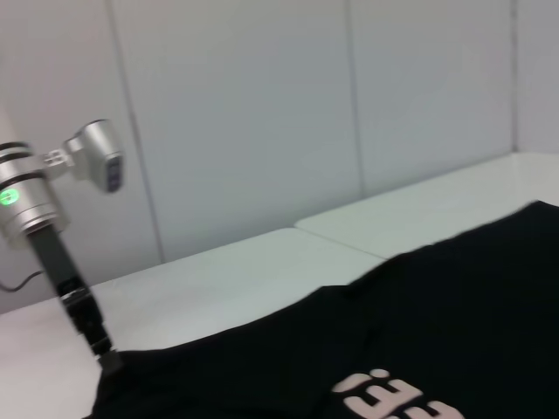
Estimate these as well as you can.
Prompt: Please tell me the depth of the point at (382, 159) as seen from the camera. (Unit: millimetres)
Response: It's about 1022 millimetres away.

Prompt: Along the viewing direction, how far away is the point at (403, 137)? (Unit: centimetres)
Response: Somewhere near 103.1 centimetres.

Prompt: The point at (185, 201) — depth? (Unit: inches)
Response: It's roughly 34.1 inches from the lens.

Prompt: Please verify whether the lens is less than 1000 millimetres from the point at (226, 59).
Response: yes

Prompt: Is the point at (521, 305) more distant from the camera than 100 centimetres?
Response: no

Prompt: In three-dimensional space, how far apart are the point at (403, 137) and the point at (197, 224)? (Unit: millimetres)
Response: My estimate is 436 millimetres.

